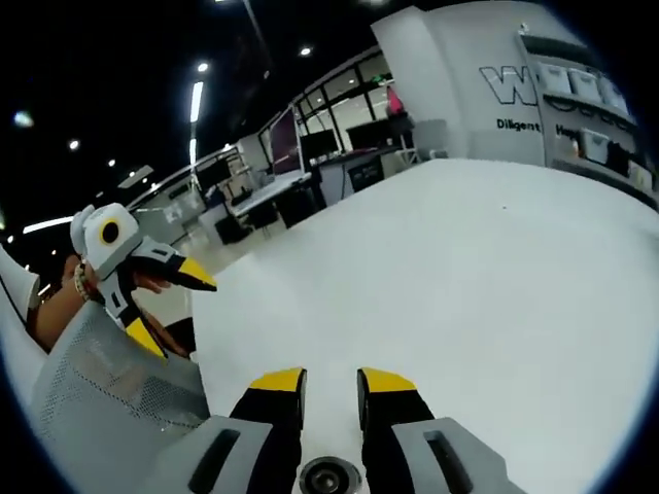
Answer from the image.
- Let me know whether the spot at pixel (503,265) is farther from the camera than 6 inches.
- Yes.
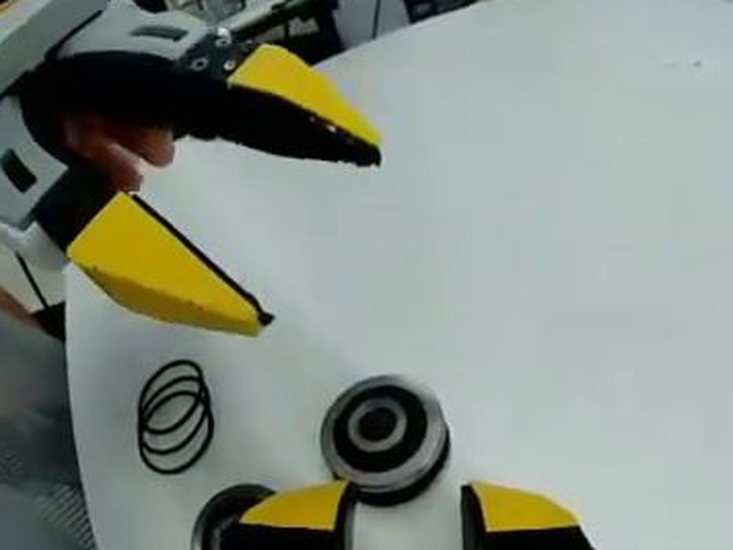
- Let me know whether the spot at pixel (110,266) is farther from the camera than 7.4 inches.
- No.
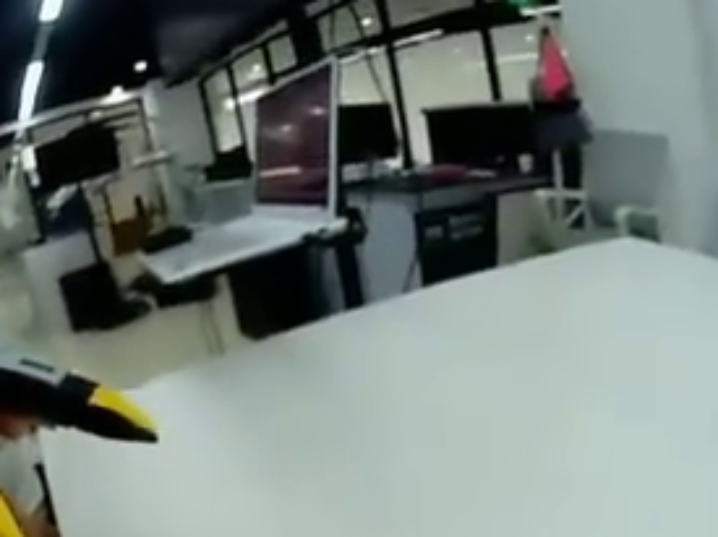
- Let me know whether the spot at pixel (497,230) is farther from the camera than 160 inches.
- No.
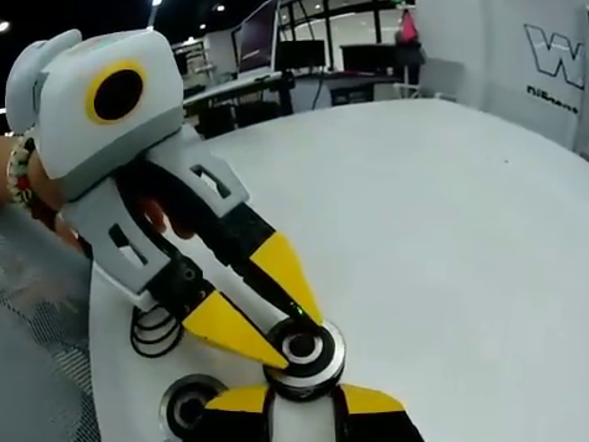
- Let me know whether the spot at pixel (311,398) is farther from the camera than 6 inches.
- No.
